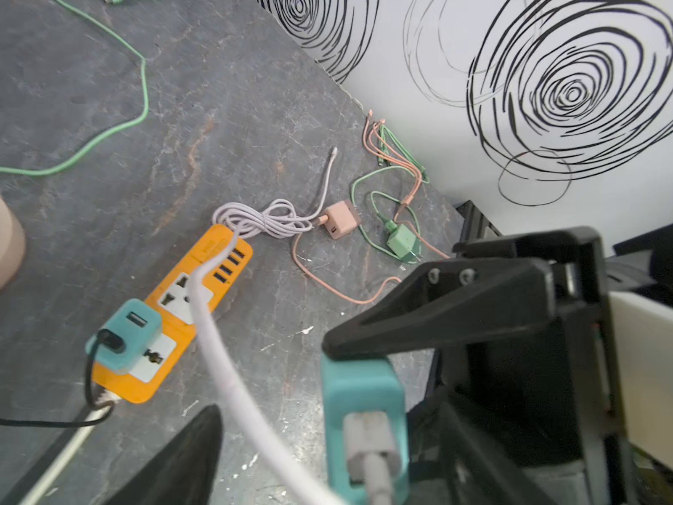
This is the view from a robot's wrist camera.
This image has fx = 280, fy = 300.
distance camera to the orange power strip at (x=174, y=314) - 9.4in
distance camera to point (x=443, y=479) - 3.8in
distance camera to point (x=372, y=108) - 24.1in
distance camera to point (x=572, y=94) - 18.4in
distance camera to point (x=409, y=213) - 20.4in
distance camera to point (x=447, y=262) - 5.2in
